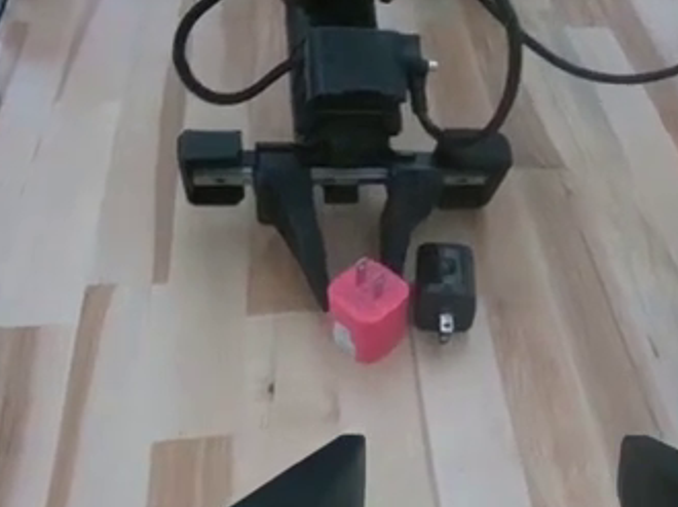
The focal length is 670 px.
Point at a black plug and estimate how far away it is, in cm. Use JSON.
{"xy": [444, 259], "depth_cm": 36.2}
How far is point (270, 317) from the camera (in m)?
0.37
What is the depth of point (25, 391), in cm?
32.9
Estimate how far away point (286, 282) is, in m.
0.39
